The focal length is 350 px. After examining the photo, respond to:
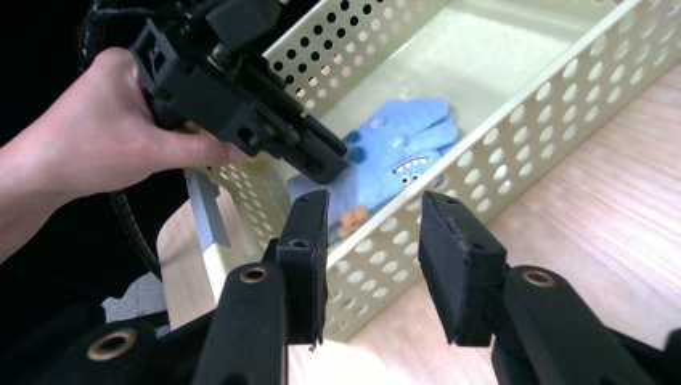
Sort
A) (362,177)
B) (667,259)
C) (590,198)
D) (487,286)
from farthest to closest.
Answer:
(362,177), (590,198), (667,259), (487,286)

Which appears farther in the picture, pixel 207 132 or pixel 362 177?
pixel 362 177

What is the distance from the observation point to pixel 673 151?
0.582ft

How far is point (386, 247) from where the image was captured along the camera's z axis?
0.168 metres

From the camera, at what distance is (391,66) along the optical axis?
32.9 centimetres

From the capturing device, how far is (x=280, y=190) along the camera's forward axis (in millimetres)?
321

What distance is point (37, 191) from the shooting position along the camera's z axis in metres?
0.198

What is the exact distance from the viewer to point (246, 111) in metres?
0.191

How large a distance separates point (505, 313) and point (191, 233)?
34.4 centimetres

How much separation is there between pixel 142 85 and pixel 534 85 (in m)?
0.207

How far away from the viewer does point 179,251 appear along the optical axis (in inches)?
13.93

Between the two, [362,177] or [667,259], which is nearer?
[667,259]

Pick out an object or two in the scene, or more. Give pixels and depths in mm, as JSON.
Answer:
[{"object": "glove", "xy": [394, 164], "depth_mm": 238}]

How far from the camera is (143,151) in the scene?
19.8 cm

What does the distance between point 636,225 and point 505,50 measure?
0.160 m

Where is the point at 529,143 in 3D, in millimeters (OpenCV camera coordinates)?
(94, -24, 172)

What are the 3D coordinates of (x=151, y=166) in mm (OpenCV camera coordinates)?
(-111, -15, 204)

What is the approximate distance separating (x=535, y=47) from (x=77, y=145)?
0.304 m
